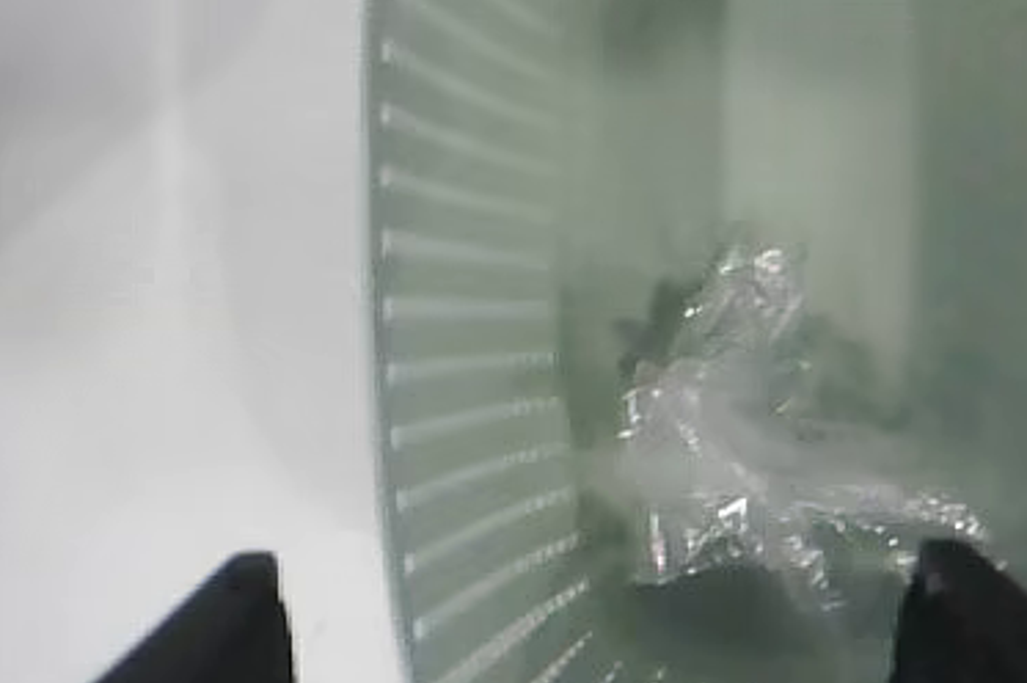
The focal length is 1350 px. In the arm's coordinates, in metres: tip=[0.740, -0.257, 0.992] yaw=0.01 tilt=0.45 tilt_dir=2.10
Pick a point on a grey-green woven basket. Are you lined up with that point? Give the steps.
Grey-green woven basket: at (458, 243)
Spot straight below the gripper: (758, 387)
Offset right in the image ≈ -0.056 m
Offset up in the image ≈ 0.032 m
Image right, in the arm's axes = (cos(yaw), sin(yaw)) = (cos(0.01), sin(0.01)) = (1.000, 0.010)
Image up, in the arm's axes = (-sin(yaw), cos(yaw)) = (-0.010, 1.000)
Move = offset right · image right + offset up · image up = -0.056 · (1.000, 0.010) + 0.032 · (-0.010, 1.000) = (-0.056, 0.031) m
Target = tip + move = (0.740, -0.257) + (-0.056, 0.031) = (0.684, -0.226) m
Length of the move = √((-0.056)² + 0.031²) = 0.064 m
Lined up (within 0.02 m)? 0.064 ≥ 0.02, so no
